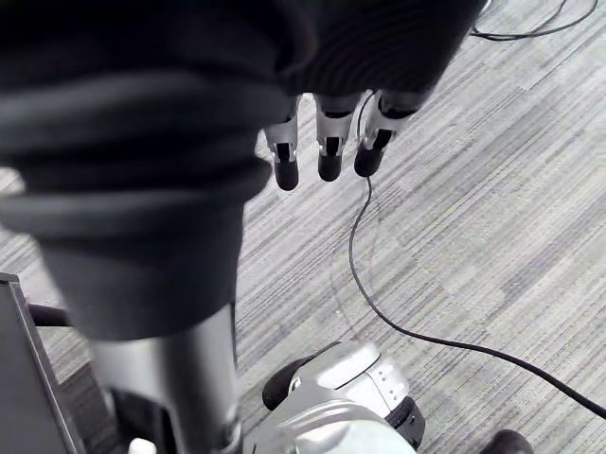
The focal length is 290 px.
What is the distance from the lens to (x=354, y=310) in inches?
23.55

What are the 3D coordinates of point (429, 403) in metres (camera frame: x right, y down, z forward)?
(0.247, 0.306, 0.525)

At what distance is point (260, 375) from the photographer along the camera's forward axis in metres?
0.609

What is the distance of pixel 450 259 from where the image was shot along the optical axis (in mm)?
583

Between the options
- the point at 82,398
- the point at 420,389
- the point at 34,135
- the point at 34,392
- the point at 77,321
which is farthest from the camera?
the point at 82,398

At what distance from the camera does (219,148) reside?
0.058 m

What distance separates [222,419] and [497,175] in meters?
0.713

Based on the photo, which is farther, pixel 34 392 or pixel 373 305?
pixel 373 305

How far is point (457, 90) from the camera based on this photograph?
0.684 m

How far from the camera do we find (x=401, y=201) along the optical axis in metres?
0.638

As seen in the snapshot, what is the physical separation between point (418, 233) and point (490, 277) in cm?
15.6

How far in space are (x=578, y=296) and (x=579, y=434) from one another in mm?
234

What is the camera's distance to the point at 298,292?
63.6 cm

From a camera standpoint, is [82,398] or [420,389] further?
[82,398]

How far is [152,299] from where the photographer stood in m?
0.069

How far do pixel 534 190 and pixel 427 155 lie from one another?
0.220m

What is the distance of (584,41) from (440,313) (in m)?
0.737

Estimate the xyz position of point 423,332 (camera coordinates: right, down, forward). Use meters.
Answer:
(0.251, 0.186, 0.558)

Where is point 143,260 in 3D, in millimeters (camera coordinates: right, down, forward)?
(-34, 5, 64)

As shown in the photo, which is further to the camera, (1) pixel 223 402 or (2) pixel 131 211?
(1) pixel 223 402

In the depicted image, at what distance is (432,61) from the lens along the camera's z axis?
6.8 centimetres

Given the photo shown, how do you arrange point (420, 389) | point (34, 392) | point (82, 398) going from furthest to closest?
1. point (82, 398)
2. point (420, 389)
3. point (34, 392)

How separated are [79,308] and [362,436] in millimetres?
223
